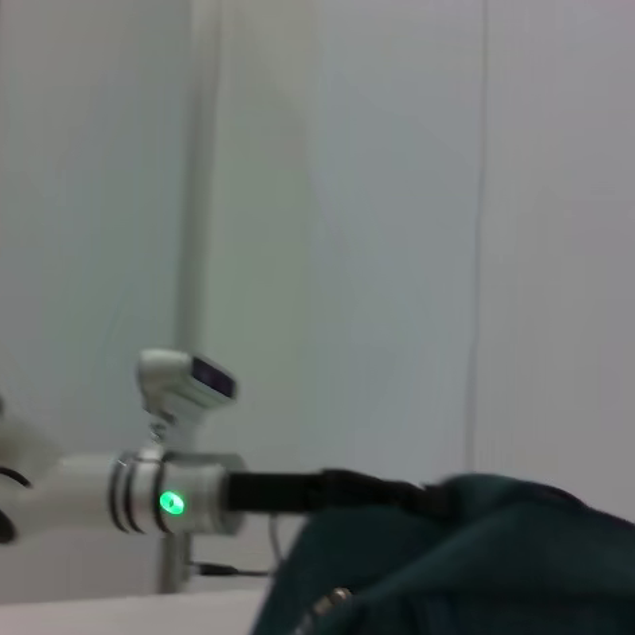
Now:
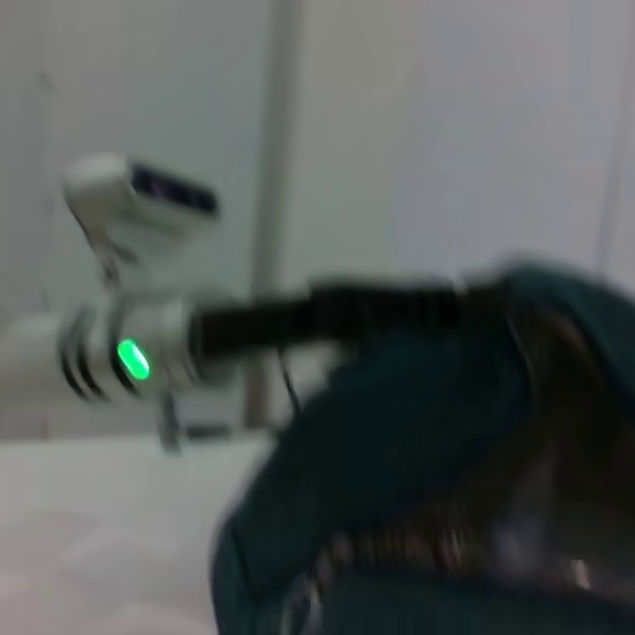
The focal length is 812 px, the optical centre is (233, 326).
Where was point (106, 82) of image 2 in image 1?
[33, 278]
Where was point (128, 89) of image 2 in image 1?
[53, 284]
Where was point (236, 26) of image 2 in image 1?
[148, 234]
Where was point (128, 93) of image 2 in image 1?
[52, 288]
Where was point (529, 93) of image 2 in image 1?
[396, 289]
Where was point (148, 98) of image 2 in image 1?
[71, 292]
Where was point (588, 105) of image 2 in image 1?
[440, 298]
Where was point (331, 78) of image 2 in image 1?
[232, 277]
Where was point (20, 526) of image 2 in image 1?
out of view
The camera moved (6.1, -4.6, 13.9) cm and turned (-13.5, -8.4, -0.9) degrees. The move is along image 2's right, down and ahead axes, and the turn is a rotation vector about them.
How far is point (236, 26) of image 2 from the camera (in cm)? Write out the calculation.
In image 1: (148, 234)
Lens distortion: small
With the camera's turn undone = (148, 234) rotated by (13.5, 8.4, 0.9) degrees = (270, 31)
Parallax in x = 270 − 236 = 34 px
Pixels from centre = 270 − 233 = 37 px
Depth = (focal length × move right − pixels from centre × move ahead) / parallax = (812 × 6.1 − 37 × 13.9) / 34 = (4953.2 − 514.3) / 34 = 4438.9 / 34 = 130.6 cm
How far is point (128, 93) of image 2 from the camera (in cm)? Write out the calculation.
In image 1: (52, 288)
Lens distortion: small
With the camera's turn undone = (52, 288) rotated by (13.5, 8.4, 0.9) degrees = (172, 91)
Parallax in x = 172 − 128 = 44 px
Pixels from centre = 172 − 233 = -61 px
Depth = (focal length × move right − pixels from centre × move ahead) / parallax = (812 × 6.1 − (-61) × 13.9) / 44 = (4953.2 − (-847.9)) / 44 = 5801.1 / 44 = 131.8 cm
